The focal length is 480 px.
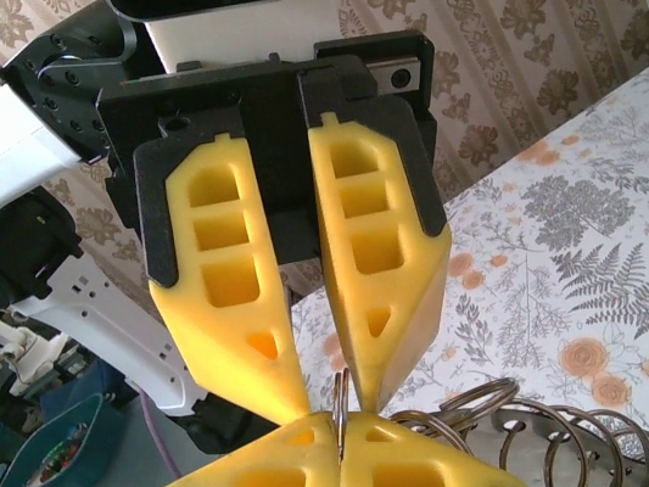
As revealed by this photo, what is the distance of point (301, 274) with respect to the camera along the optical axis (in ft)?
2.788

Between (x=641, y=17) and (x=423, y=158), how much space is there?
79.4 centimetres

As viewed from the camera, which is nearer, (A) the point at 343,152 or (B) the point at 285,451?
(B) the point at 285,451

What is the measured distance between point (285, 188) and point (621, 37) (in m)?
0.774

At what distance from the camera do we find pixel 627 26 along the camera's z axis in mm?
696

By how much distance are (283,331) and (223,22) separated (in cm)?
9.3

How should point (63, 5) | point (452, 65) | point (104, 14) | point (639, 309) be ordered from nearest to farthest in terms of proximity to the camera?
1. point (104, 14)
2. point (639, 309)
3. point (63, 5)
4. point (452, 65)

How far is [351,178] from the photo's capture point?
110 mm

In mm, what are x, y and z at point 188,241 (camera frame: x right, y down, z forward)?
(-29, 0, 102)

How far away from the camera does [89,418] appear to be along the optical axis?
2.927ft

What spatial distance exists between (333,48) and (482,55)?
640 millimetres

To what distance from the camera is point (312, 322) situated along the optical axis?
2.414 ft

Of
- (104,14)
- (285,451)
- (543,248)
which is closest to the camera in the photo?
(285,451)

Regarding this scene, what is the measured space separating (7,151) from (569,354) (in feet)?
1.546

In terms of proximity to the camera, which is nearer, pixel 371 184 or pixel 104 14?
pixel 371 184

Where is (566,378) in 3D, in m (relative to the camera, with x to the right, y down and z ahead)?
(0.221, 0.123, 0.423)

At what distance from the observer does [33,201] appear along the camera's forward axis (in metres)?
0.409

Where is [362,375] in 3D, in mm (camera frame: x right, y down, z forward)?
(7, 25, 90)

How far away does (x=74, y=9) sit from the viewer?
2.030 feet

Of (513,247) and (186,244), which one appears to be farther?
(513,247)

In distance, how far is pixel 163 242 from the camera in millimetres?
102

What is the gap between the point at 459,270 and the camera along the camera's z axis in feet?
2.011

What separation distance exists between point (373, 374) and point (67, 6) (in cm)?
70.7
